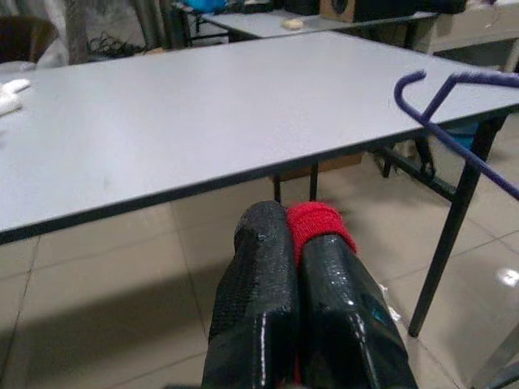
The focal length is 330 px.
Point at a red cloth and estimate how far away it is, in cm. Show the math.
Position in the image: (312, 219)
Endpoints: (293, 235), (343, 224)
Size in pixels = √((343 − 293)² + (235 − 224)²) = 51 px
True size ≈ 1.3 cm
Distance = focal length × true size ÷ size in pixels = 330 × 1.3 ÷ 51 = 8.4 cm
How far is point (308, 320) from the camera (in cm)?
6.3
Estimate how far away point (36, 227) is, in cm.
31.4
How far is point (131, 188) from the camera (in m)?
0.35
